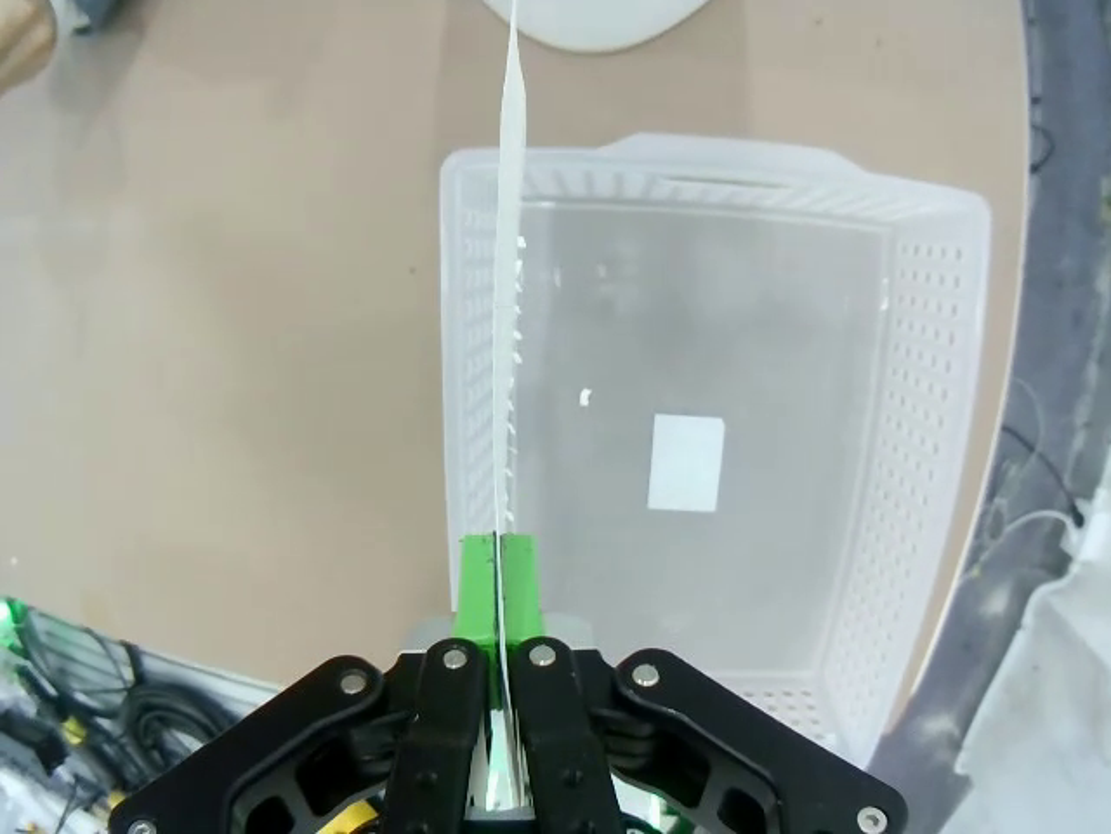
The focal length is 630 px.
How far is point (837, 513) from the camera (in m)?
0.31
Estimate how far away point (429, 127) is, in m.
0.28
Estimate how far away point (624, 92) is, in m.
0.26
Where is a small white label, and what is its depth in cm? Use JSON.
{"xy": [686, 463], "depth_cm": 30.9}
